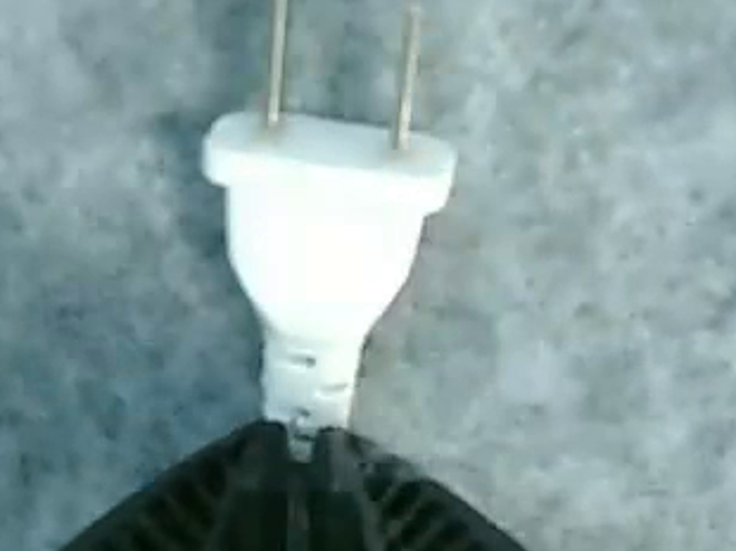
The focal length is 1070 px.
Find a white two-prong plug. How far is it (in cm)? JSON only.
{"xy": [324, 229], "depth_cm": 10.3}
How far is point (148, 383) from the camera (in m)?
0.125
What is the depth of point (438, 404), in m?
0.122
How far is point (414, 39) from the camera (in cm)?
10.8
